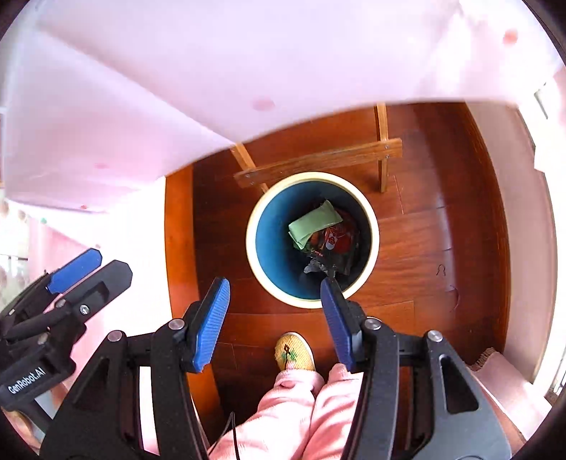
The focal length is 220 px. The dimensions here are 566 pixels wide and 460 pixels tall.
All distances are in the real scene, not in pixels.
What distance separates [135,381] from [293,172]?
53.1 cm

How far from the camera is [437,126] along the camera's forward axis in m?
0.58

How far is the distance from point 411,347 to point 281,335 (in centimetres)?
70.6

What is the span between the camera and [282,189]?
437mm

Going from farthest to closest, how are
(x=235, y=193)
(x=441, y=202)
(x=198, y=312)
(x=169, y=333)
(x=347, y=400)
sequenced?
(x=235, y=193), (x=441, y=202), (x=347, y=400), (x=198, y=312), (x=169, y=333)

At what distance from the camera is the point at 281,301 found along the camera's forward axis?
2.312ft

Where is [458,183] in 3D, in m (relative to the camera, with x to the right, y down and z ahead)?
(0.599, -0.149, 0.559)

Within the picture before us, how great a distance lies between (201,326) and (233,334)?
768 mm

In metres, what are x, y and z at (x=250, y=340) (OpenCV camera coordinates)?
(-0.118, 0.412, 0.735)

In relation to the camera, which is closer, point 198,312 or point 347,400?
point 198,312

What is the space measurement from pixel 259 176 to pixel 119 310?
18.15 inches

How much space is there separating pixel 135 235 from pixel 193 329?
0.43 metres

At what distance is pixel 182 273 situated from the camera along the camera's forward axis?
0.57m

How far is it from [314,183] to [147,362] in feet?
1.44

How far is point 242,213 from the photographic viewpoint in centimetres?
78.7

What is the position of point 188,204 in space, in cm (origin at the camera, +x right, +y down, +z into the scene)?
(-29.4, -7.8, 63.4)

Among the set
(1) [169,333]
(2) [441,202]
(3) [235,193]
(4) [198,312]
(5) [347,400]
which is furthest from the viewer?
(3) [235,193]

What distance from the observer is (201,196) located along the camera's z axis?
0.84 meters

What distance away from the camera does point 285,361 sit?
606 mm

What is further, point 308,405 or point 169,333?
point 308,405

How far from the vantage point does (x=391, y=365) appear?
0.06m

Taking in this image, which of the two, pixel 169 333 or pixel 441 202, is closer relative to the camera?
pixel 169 333

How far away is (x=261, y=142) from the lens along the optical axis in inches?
31.65
